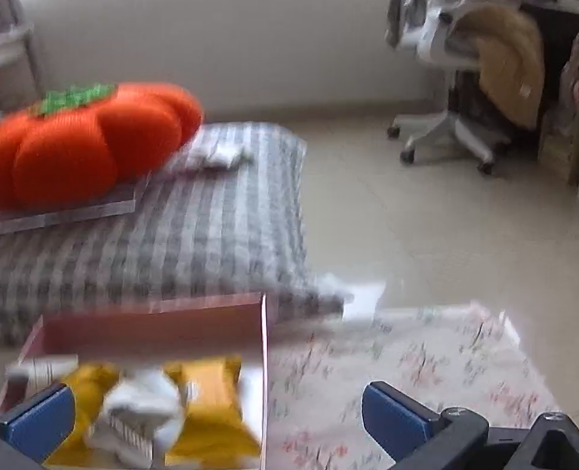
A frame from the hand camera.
Could you estimate how far the box @ (163, 328) is from the camera?
1.4ft
Depth-wise, how much farther is the point at (372, 110) than the point at (332, 207)?
2.9ft
Along the viewing direction, how far away is the point at (254, 98)?
7.2ft
Is the point at (425, 241) nearer the camera than the point at (250, 423) is?
nope
